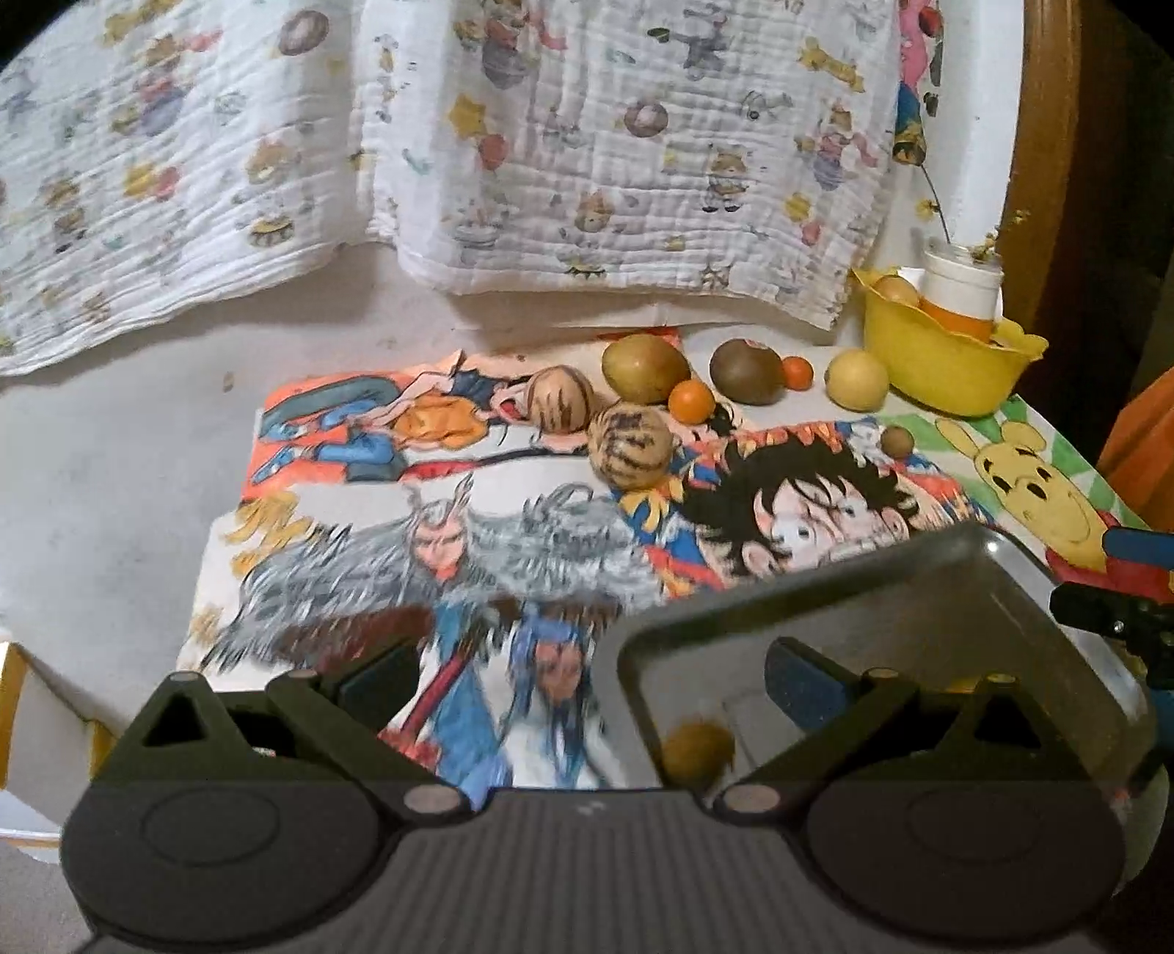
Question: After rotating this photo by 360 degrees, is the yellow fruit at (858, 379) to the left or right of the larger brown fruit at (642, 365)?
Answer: Right

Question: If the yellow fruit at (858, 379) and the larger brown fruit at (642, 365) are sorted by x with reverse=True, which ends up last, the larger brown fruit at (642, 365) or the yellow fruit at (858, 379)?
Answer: The larger brown fruit

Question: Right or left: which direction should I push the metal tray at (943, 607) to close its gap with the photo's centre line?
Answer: Left

